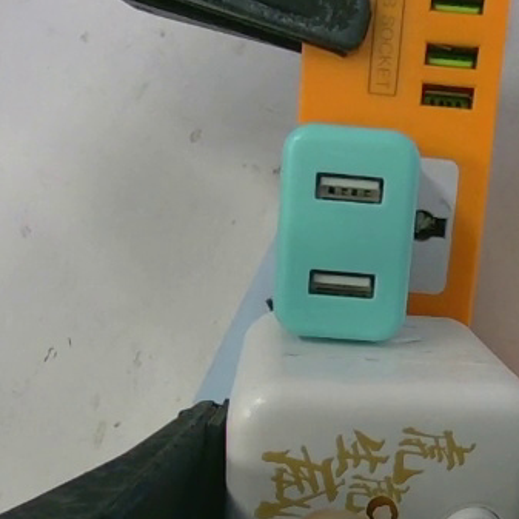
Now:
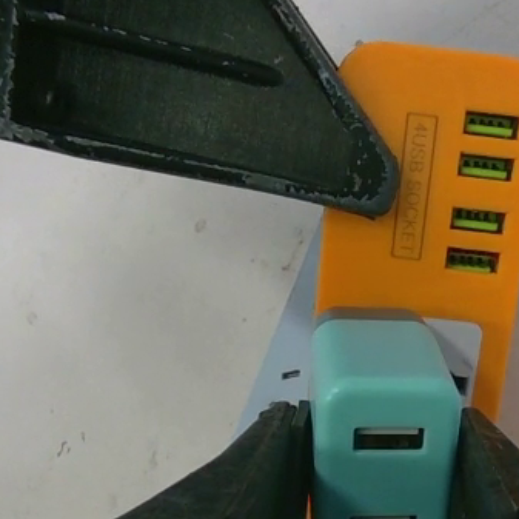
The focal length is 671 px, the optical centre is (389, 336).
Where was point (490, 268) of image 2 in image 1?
[465, 105]
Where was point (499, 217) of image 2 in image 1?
[473, 52]
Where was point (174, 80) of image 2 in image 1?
out of view
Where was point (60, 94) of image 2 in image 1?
moved
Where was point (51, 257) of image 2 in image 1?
[48, 173]
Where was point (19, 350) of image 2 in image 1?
[11, 262]
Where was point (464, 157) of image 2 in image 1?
out of view
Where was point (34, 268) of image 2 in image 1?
[31, 184]
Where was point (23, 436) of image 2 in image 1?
[11, 344]
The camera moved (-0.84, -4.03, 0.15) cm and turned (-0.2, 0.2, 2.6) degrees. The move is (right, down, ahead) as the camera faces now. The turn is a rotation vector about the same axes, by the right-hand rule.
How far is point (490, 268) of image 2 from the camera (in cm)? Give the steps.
In image 1: (465, 105)
Lens distortion: small
With the camera's turn undone = (465, 105) rotated by (0.2, -0.2, -2.6) degrees = (452, 99)
Parallax in y = 99 - 268 = -169 px
Pixels from centre = 99 - 336 = -237 px
Depth = (focal length * move down - pixels from centre * move ahead) / parallax = (671 * (-4.03) - (-237) * 0.15) / (-169) = (-2704.13 - (-35.55)) / (-169) = -2668.58 / (-169) = 15.8 cm
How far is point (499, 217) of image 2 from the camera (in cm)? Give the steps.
In image 1: (473, 52)
Lens distortion: small
With the camera's turn undone = (473, 52) rotated by (0.2, -0.2, -2.6) degrees = (458, 46)
Parallax in y = 46 - 217 = -171 px
Pixels from centre = 46 - 336 = -290 px
Depth = (focal length * move down - pixels from centre * move ahead) / parallax = (671 * (-4.03) - (-290) * 0.15) / (-171) = (-2704.13 - (-43.5)) / (-171) = -2660.63 / (-171) = 15.6 cm
